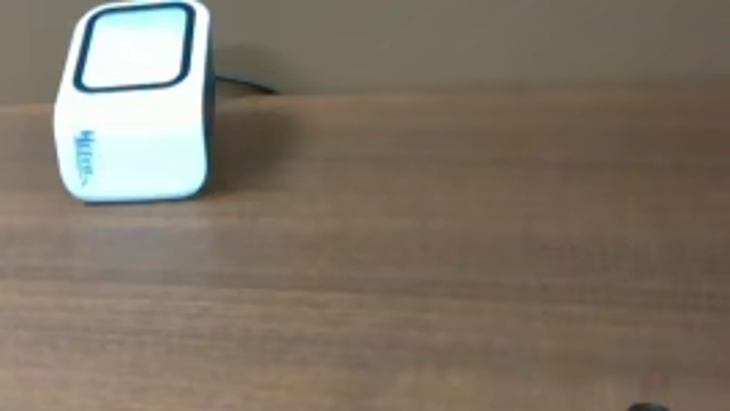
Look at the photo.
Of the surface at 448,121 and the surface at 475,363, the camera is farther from the surface at 448,121.
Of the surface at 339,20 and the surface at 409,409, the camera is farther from the surface at 339,20.
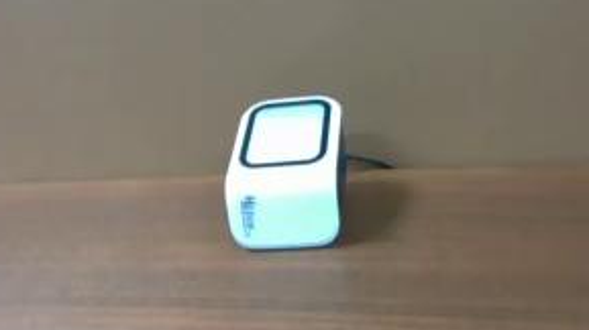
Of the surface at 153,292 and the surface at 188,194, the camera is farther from the surface at 188,194.
